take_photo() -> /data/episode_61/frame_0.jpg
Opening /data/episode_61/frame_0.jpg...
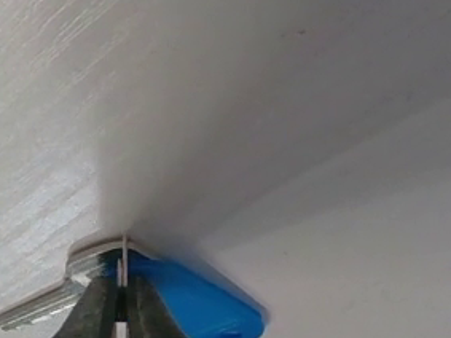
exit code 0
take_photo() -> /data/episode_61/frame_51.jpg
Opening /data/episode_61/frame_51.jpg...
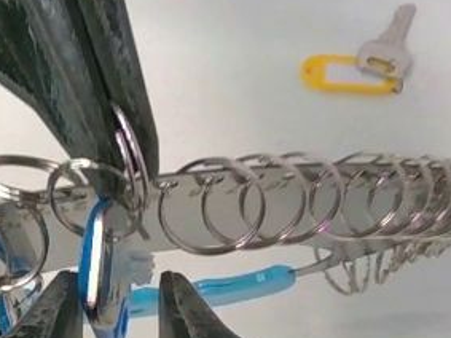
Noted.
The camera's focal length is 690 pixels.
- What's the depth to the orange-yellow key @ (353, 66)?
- 37.3 centimeters
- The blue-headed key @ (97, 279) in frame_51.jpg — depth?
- 12.8 centimeters
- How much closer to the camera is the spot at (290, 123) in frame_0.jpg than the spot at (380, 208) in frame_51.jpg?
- 4.0 centimeters
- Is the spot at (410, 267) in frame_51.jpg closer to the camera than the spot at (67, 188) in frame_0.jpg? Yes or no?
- No
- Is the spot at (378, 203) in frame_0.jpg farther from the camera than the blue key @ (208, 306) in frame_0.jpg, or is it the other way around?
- The blue key @ (208, 306) in frame_0.jpg
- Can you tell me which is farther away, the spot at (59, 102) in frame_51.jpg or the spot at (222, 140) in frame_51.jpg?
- The spot at (222, 140) in frame_51.jpg
